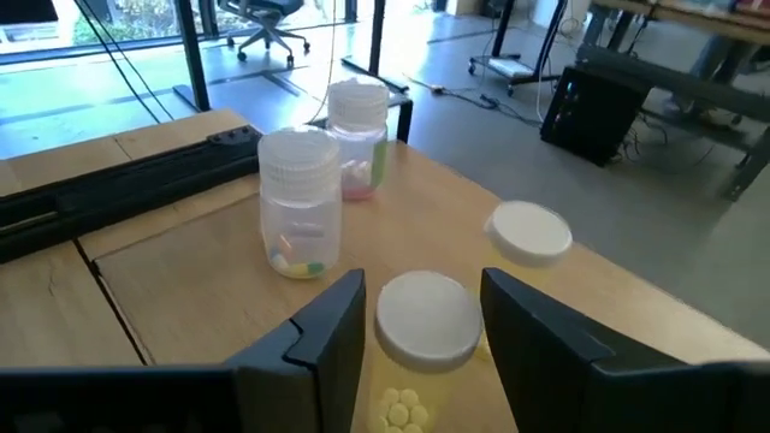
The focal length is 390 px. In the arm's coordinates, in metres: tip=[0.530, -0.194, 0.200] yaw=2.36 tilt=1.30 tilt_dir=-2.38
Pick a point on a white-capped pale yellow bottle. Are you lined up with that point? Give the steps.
White-capped pale yellow bottle: pixel (424, 324)
Going straight down, the gripper lands at: (430, 282)
Error right in the image ≈ -0.004 m
Error up in the image ≈ -0.018 m
Image right, in the arm's axes = (cos(yaw), sin(yaw)) = (cos(2.36), sin(2.36)) = (-0.710, 0.704)
Image up, in the arm's axes = (-sin(yaw), cos(yaw)) = (-0.704, -0.710)
Move = error right · image right + error up · image up = -0.004 · (-0.710, 0.704) + (-0.018) · (-0.704, -0.710) = (0.016, 0.010) m
New position = tip + move = (0.530, -0.194) + (0.016, 0.010) = (0.546, -0.184) m
Distance to move = √(0.016² + 0.010²) = 0.019 m
Lined up (within 0.02 m)? 0.019 < 0.02, so yes
